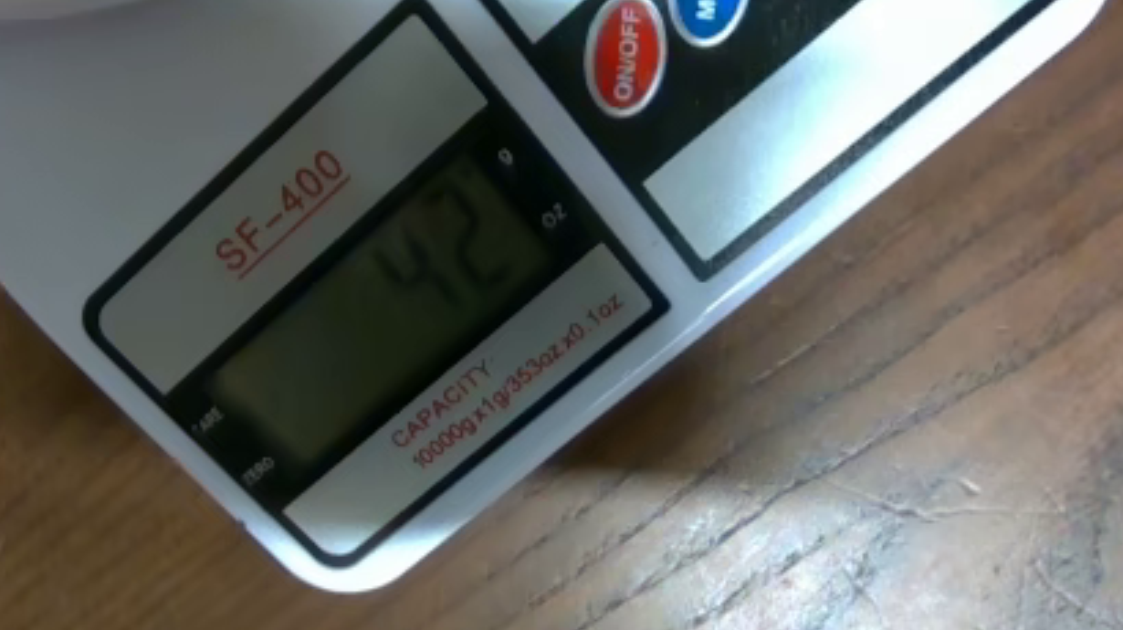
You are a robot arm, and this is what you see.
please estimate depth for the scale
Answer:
about 124 mm
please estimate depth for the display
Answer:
about 129 mm
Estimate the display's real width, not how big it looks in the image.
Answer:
about 20 mm
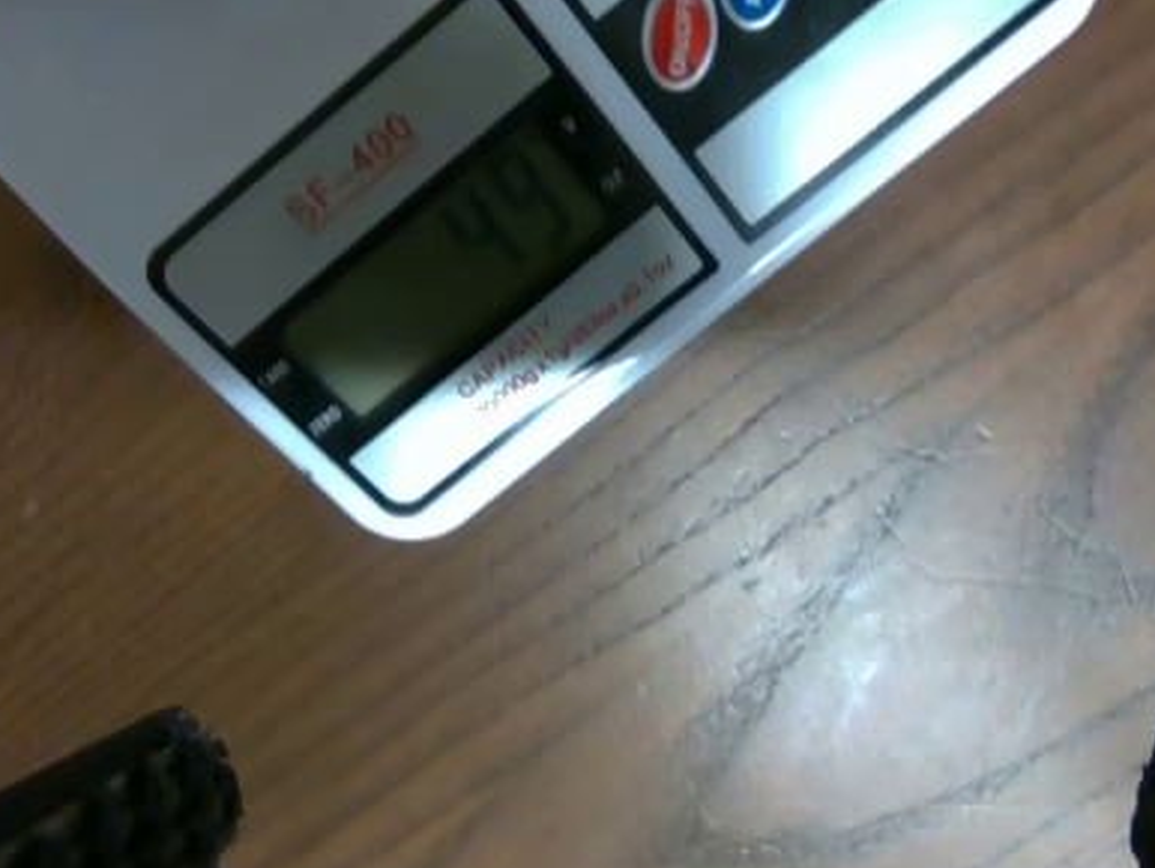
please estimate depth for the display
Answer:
about 149 mm
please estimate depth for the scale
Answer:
about 143 mm
